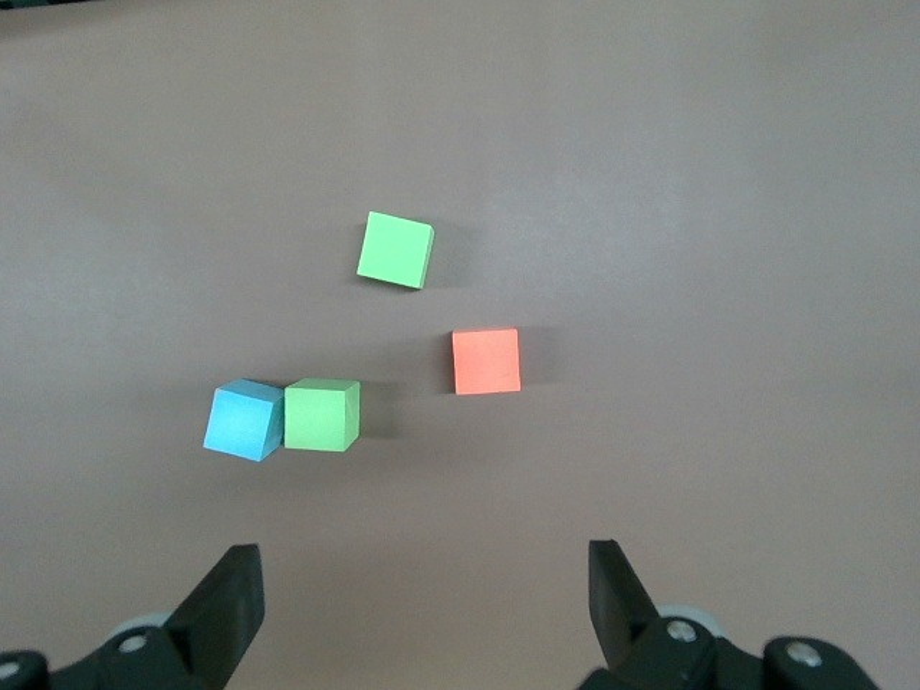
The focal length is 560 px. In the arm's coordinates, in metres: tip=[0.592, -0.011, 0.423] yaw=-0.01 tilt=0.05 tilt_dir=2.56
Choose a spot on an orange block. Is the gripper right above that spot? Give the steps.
Orange block: pixel (486, 360)
Going straight down, the gripper lands at: (465, 375)
Gap right in the image ≈ 0.020 m
Gap up in the image ≈ 0.015 m
Image right, in the arm's axes = (cos(yaw), sin(yaw)) = (cos(-0.01), sin(-0.01)) = (1.000, -0.010)
Image up, in the arm's axes = (-sin(yaw), cos(yaw)) = (0.010, 1.000)
Move = gap right × image right + gap up × image up = 0.020 × (1.000, -0.010) + 0.015 × (0.010, 1.000) = (0.020, 0.015) m
Goal = tip + move = (0.592, -0.011) + (0.020, 0.015) = (0.612, 0.004) m
Length of the move = √(0.020² + 0.015²) = 0.025 m
Lined up (within 0.02 m)? 0.025 ≥ 0.02, so no
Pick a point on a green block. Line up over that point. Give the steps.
Green block: pixel (321, 406)
Going straight down, the gripper lands at: (465, 375)
Gap right in the image ≈ -0.139 m
Gap up in the image ≈ -0.027 m
Image right, in the arm's axes = (cos(yaw), sin(yaw)) = (cos(-0.01), sin(-0.01)) = (1.000, -0.010)
Image up, in the arm's axes = (-sin(yaw), cos(yaw)) = (0.010, 1.000)
Move = gap right × image right + gap up × image up = -0.139 × (1.000, -0.010) + (-0.027) × (0.010, 1.000) = (-0.139, -0.026) m
Goal = tip + move = (0.592, -0.011) + (-0.139, -0.026) = (0.453, -0.037) m
Length of the move = √((-0.139)² + (-0.026)²) = 0.141 m
Lined up before moving (within 0.02 m)? 0.141 ≥ 0.02, so no
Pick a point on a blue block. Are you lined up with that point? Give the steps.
Blue block: pixel (247, 408)
Going straight down, the gripper lands at: (465, 375)
Gap right in the image ≈ -0.211 m
Gap up in the image ≈ -0.030 m
Image right, in the arm's axes = (cos(yaw), sin(yaw)) = (cos(-0.01), sin(-0.01)) = (1.000, -0.010)
Image up, in the arm's axes = (-sin(yaw), cos(yaw)) = (0.010, 1.000)
Move = gap right × image right + gap up × image up = -0.211 × (1.000, -0.010) + (-0.030) × (0.010, 1.000) = (-0.211, -0.028) m
Goal = tip + move = (0.592, -0.011) + (-0.211, -0.028) = (0.381, -0.039) m
Length of the move = √((-0.211)² + (-0.028)²) = 0.213 m
Lined up (within 0.02 m)? 0.213 ≥ 0.02, so no
